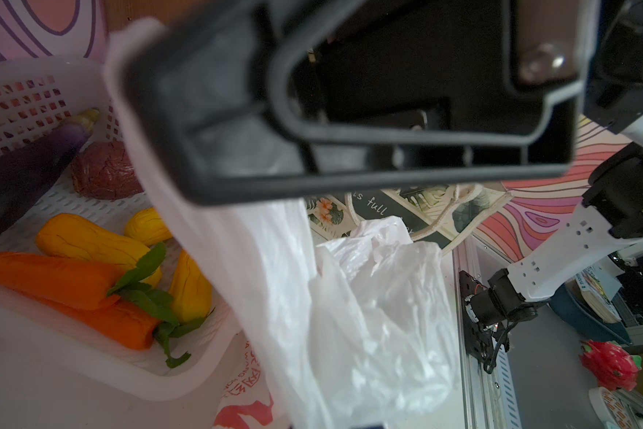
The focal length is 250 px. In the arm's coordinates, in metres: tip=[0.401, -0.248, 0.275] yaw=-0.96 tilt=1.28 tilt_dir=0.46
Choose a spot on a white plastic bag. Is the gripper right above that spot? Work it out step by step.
White plastic bag: at (324, 335)
Spot straight below the gripper: (220, 426)
Gap right in the picture ≈ -0.011 m (measured parallel to the ground, though from here the point appears right of the landing spot)
Gap up in the picture ≈ -0.001 m
Picture right, in the arm's axes = (cos(yaw), sin(yaw)) = (cos(-0.96), sin(-0.96)) = (0.574, -0.819)
Picture up, in the arm's axes = (-sin(yaw), cos(yaw)) = (0.819, 0.574)
Move = gap right · picture right + gap up · picture up = -0.011 · (0.574, -0.819) + (-0.001) · (0.819, 0.574) = (-0.007, 0.008) m
Goal = tip + move = (0.401, -0.248) + (-0.007, 0.008) = (0.394, -0.240) m
Length of the move = √((-0.007)² + 0.008²) = 0.011 m
Lined up (within 0.02 m)? 0.011 < 0.02, so yes
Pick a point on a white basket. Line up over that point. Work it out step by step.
White basket: at (98, 358)
Spot straight below the gripper: (220, 426)
Gap right in the picture ≈ -0.107 m
Gap up in the picture ≈ 0.024 m
Picture right, in the arm's axes = (cos(yaw), sin(yaw)) = (cos(-0.96), sin(-0.96)) = (0.574, -0.819)
Picture up, in the arm's axes = (-sin(yaw), cos(yaw)) = (0.819, 0.574)
Move = gap right · picture right + gap up · picture up = -0.107 · (0.574, -0.819) + 0.024 · (0.819, 0.574) = (-0.042, 0.101) m
Goal = tip + move = (0.401, -0.248) + (-0.042, 0.101) = (0.359, -0.147) m
Length of the move = √((-0.042)² + 0.101²) = 0.109 m
Lined up before the move (within 0.02 m)? 0.109 ≥ 0.02, so no
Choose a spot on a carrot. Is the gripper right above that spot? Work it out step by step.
Carrot: at (71, 282)
Spot straight below the gripper: (220, 426)
Gap right in the picture ≈ -0.165 m
Gap up in the picture ≈ 0.084 m
Picture right, in the arm's axes = (cos(yaw), sin(yaw)) = (cos(-0.96), sin(-0.96)) = (0.574, -0.819)
Picture up, in the arm's axes = (-sin(yaw), cos(yaw)) = (0.819, 0.574)
Move = gap right · picture right + gap up · picture up = -0.165 · (0.574, -0.819) + 0.084 · (0.819, 0.574) = (-0.026, 0.183) m
Goal = tip + move = (0.401, -0.248) + (-0.026, 0.183) = (0.375, -0.065) m
Length of the move = √((-0.026)² + 0.183²) = 0.185 m
Lined up (within 0.02 m)? 0.185 ≥ 0.02, so no
